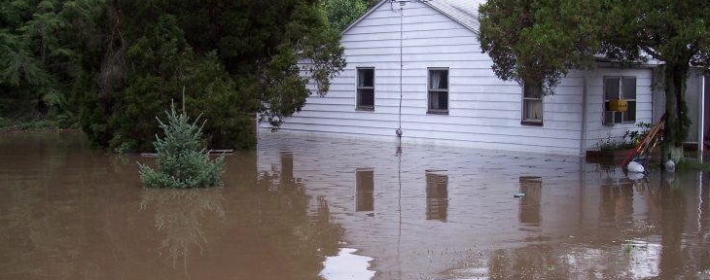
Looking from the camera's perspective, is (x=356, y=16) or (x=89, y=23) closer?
(x=89, y=23)

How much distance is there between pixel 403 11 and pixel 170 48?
6.83 m

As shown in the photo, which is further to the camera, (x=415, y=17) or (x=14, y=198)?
(x=415, y=17)

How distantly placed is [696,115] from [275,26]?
1102cm

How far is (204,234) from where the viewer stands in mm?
9320

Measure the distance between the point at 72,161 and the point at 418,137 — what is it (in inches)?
355

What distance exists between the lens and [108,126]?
1906 centimetres

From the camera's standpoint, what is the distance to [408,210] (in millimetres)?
11107

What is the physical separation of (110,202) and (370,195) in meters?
4.01

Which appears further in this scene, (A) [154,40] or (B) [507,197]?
(A) [154,40]

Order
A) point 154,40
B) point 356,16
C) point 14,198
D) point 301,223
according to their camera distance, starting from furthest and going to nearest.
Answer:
point 356,16 > point 154,40 > point 14,198 > point 301,223

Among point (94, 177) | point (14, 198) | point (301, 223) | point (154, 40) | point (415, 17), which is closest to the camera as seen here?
point (301, 223)

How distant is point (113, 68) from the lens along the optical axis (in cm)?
1837

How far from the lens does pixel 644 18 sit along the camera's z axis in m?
13.3

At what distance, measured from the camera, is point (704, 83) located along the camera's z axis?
19.9m

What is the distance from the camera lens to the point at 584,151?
59.0ft

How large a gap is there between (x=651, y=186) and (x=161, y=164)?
8.41 meters

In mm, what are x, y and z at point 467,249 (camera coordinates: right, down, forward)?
(1234, 1202, 8532)

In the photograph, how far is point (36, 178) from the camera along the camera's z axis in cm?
1445

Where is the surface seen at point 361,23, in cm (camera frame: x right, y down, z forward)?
(19, -343, 2287)

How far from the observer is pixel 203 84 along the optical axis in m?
18.1

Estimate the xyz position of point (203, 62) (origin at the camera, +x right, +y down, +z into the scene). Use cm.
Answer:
(-359, -183, 1837)

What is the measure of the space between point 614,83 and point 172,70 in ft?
34.7
